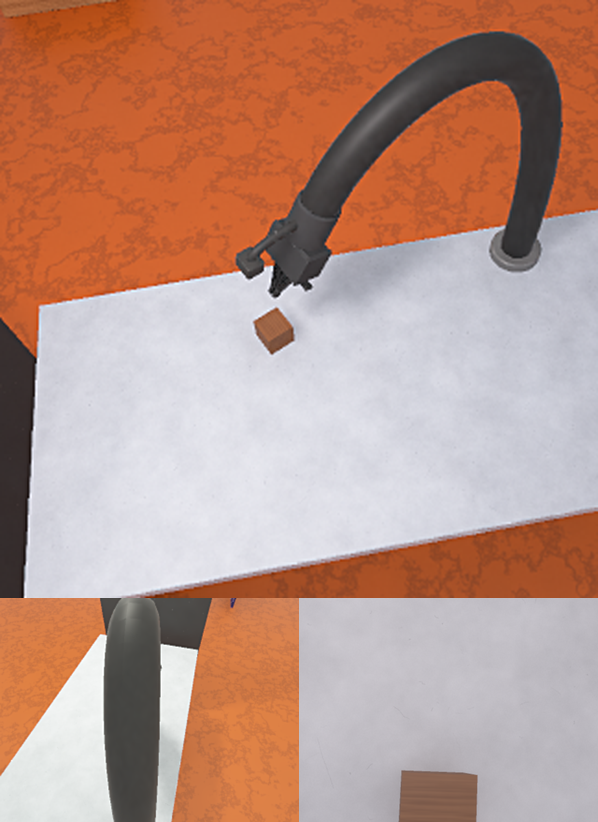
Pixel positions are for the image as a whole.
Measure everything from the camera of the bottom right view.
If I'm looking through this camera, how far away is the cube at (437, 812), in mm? 219
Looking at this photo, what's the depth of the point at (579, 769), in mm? 288
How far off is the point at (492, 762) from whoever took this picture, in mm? 278
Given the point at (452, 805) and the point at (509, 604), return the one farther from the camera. point at (509, 604)
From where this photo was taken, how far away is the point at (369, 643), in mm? 278
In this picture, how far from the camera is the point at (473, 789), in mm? 224
